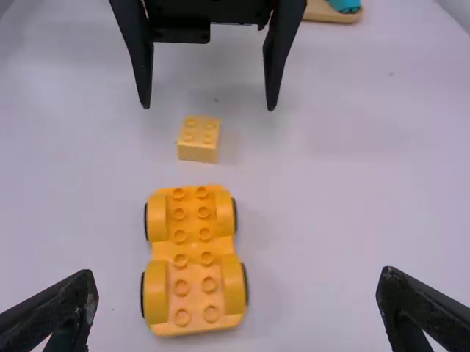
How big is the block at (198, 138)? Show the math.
Actual size ≈ 3.2 cm
Endpoints: (179, 137), (218, 139)
Apparent size = sqrt((218 - 179)^2 + (139 - 137)^2) = 39 px
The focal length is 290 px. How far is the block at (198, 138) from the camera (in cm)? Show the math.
Depth = focal length * actual size / apparent size = 290 * 3.2 / 39 = 23.8 cm
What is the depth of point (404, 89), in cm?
34.2
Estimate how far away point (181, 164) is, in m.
0.243
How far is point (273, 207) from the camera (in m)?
0.227
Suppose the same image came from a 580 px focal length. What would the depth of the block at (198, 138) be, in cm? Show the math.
Depth = focal length * actual size / apparent size = 580 * 3.2 / 39 = 47.6 cm
